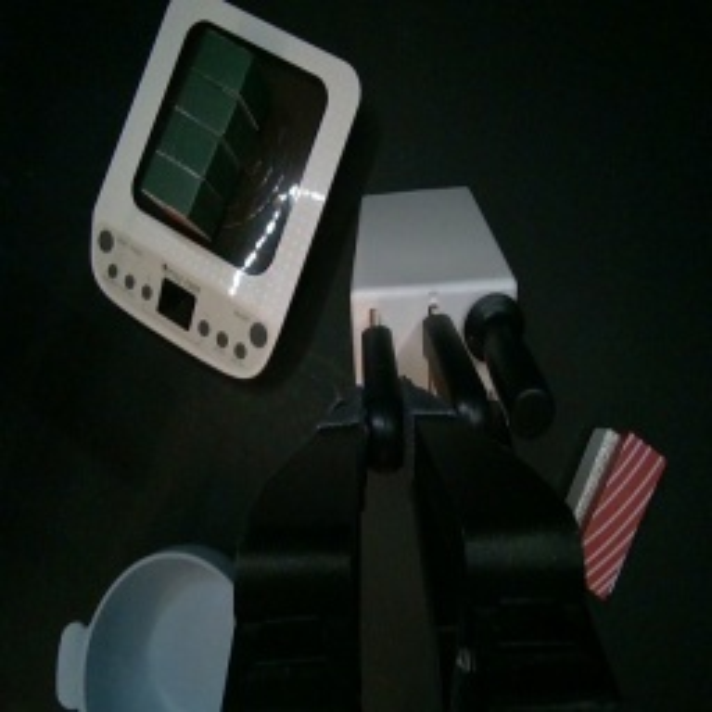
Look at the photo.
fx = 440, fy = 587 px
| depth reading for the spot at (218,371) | 13.5 in. |
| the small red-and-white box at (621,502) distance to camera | 10.9 in. |
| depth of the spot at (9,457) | 13.9 in. |
